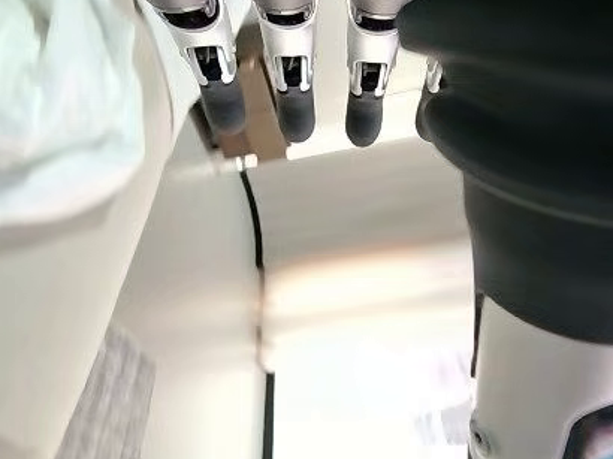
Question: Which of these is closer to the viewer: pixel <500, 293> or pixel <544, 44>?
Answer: pixel <544, 44>

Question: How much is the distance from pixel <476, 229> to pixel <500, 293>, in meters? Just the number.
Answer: 0.011

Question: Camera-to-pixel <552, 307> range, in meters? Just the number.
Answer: 0.065

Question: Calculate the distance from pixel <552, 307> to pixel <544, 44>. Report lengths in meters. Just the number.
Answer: 0.036

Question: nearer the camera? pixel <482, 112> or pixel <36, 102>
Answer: pixel <482, 112>

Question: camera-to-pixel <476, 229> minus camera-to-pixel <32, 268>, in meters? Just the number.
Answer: -0.211

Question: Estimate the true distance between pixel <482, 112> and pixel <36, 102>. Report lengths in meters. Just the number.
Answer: 0.245

